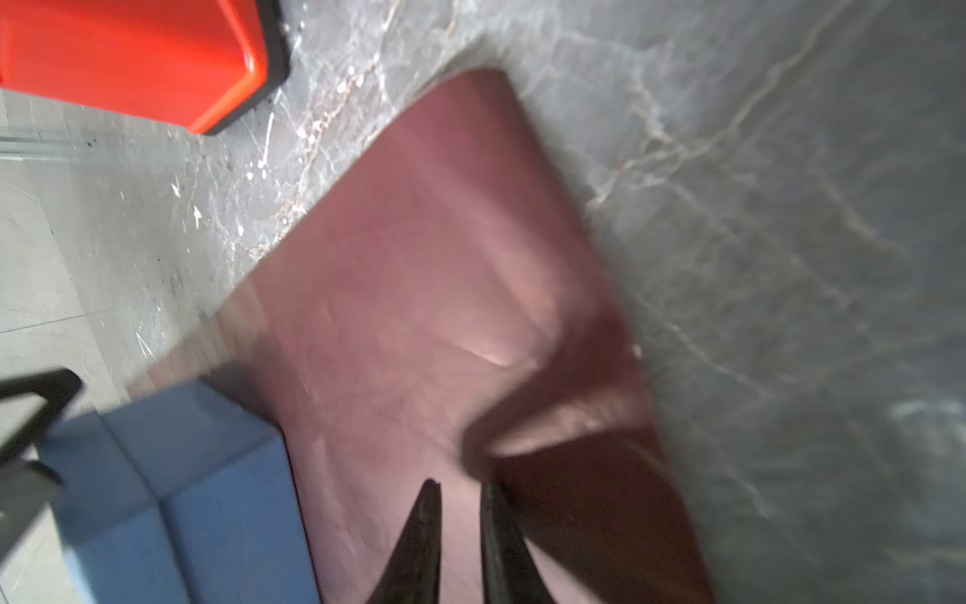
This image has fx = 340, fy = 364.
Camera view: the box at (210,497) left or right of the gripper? left
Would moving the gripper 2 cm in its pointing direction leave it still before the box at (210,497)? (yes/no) yes
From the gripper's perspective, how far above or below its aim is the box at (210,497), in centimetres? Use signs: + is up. -5.0
